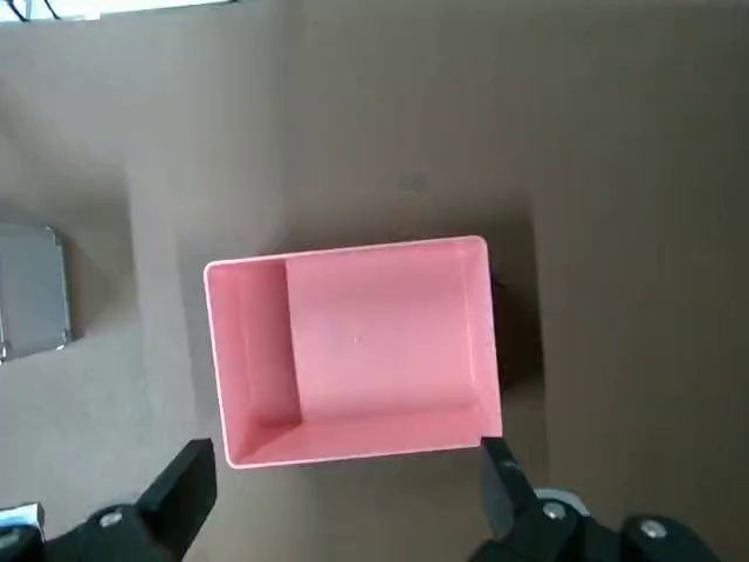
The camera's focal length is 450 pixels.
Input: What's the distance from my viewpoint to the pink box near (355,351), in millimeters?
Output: around 606mm
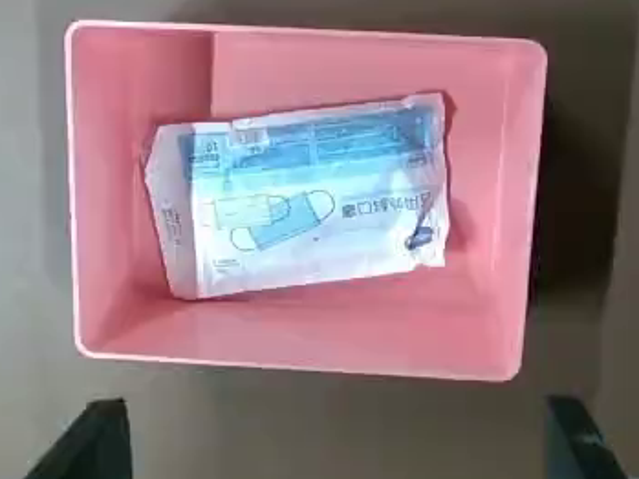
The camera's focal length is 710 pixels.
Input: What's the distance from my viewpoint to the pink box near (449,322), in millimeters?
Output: around 578mm
